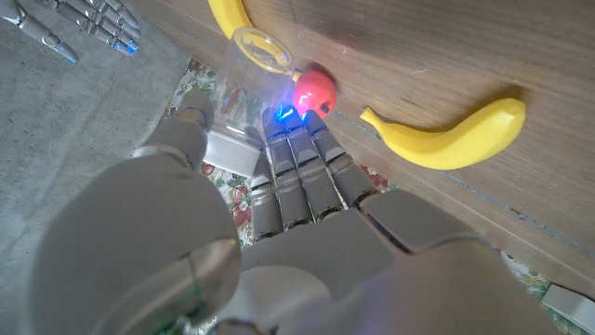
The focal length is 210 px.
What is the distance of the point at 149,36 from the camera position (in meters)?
0.762

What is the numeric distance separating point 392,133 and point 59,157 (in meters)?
1.047

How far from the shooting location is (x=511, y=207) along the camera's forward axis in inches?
10.49

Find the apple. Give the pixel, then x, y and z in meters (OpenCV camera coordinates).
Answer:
[314,90], at (0.027, -0.091, 0.254)

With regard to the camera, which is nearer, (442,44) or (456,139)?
(442,44)

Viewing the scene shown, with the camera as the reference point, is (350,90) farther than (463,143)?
Yes

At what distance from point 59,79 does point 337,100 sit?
86.3 centimetres

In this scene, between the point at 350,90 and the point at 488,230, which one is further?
the point at 488,230

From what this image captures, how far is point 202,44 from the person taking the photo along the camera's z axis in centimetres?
55.6

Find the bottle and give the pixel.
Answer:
[240, 88]

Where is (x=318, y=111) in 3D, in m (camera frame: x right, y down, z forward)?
(0.033, -0.072, 0.268)

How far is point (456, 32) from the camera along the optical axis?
0.123m

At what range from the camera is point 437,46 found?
5.46 inches

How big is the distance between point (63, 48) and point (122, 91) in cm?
56.3

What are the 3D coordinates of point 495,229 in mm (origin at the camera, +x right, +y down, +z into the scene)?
(369, 95, 378)

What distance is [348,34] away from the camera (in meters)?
0.181

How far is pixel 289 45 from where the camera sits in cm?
25.9

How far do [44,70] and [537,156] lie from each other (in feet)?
3.454

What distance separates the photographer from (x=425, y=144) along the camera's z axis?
0.217 m
